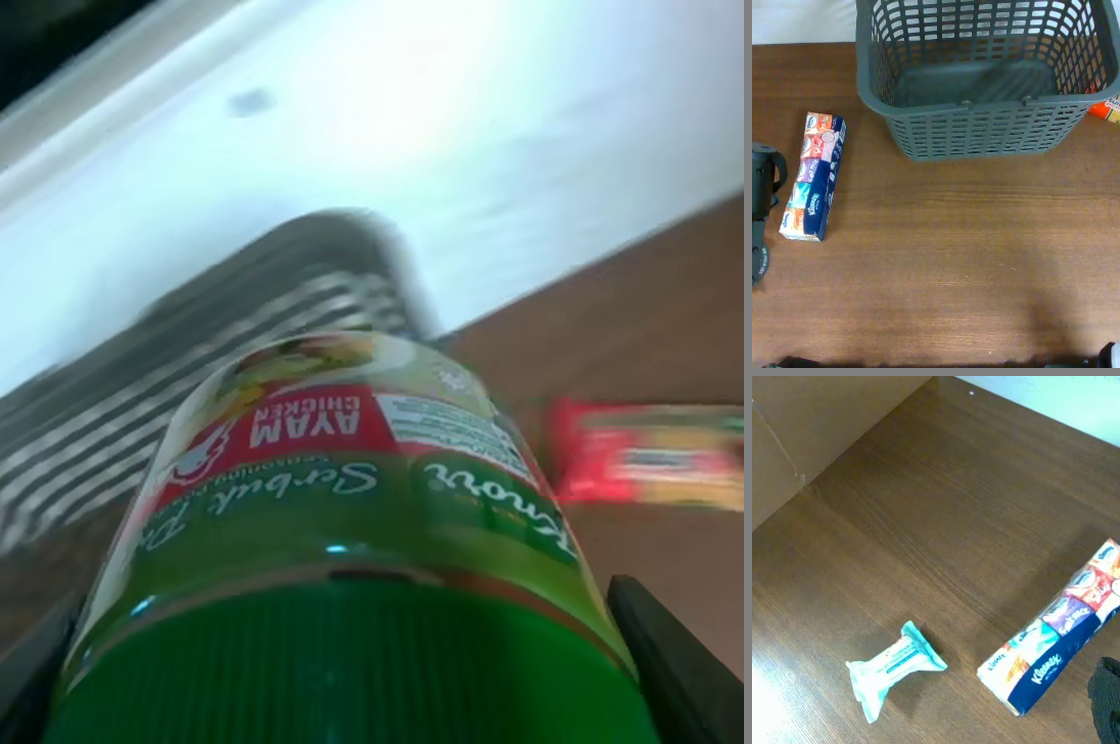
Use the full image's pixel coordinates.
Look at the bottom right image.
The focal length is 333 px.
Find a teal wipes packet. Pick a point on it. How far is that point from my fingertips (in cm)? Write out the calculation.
Where the fingertips would meet: pixel (926, 678), depth ≈ 9.5 cm
Teal wipes packet: pixel (896, 668), depth ≈ 43.1 cm
Ahead = object depth - fingertip depth = 43.1 - 9.5 = 33.6 cm
Right of the fingertips ≈ -4.2 cm
Down from the fingertips ≈ 10.5 cm
Total distance = √(ahead² + right² + down²) = √(33.6² + (-4.2)² + 10.5²) = 35.5 cm
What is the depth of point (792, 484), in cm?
63.0
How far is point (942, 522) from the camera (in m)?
0.581
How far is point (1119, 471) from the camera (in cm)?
58.5
